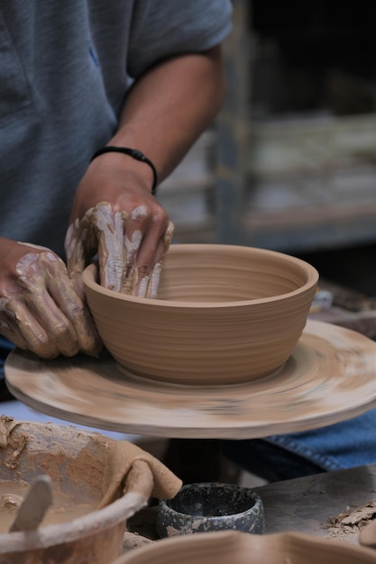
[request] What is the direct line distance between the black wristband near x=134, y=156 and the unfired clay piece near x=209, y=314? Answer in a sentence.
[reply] A straight line from the black wristband near x=134, y=156 to the unfired clay piece near x=209, y=314 would be 1.1 feet long.
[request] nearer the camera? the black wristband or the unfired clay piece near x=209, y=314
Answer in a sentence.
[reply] Between the black wristband and the unfired clay piece near x=209, y=314, the one closer to the camera is the unfired clay piece.
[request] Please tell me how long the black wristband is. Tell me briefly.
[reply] Lengthwise, the black wristband comes in at around 0.2 feet.
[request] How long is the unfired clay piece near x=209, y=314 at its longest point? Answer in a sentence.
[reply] Measured along its longest side, the unfired clay piece near x=209, y=314 is about 0.7 feet.
